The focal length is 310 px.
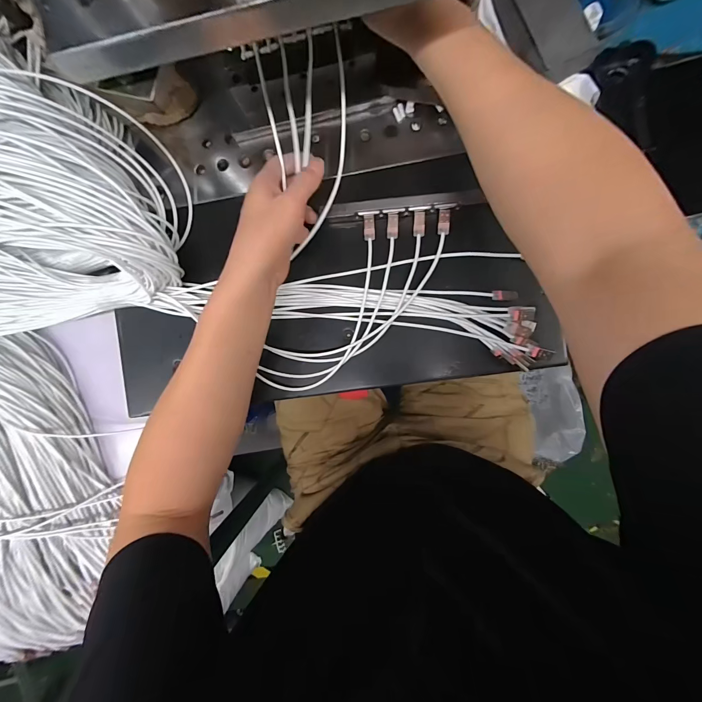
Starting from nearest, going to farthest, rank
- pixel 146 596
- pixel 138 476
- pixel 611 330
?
pixel 611 330
pixel 146 596
pixel 138 476

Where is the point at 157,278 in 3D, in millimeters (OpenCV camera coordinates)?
(-212, -79, 341)

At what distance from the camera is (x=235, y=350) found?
0.294 m

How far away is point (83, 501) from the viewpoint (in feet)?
1.371

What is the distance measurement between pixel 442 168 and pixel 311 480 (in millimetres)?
538

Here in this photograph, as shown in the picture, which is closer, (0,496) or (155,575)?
(155,575)

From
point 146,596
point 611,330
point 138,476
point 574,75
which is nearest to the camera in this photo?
point 611,330

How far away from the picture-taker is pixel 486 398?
52.1cm

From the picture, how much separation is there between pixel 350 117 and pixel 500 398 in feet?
1.503

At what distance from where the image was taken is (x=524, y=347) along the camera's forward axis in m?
0.346

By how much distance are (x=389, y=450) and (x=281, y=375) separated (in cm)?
23.1

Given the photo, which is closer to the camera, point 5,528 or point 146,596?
point 146,596

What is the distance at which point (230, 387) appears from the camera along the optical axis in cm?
30.3

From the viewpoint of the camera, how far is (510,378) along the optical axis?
1.705 ft

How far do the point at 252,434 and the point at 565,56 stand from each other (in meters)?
1.152

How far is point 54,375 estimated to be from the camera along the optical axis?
0.431m

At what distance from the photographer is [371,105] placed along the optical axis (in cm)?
36.6

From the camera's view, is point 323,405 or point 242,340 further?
point 323,405

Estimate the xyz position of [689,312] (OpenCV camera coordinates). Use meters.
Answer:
(0.199, -0.023, 0.183)

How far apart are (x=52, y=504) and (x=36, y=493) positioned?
0.023 meters

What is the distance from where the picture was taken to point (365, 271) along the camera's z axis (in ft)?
1.190

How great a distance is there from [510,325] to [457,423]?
0.752ft

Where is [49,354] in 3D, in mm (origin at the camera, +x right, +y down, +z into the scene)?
(-426, 5, 440)
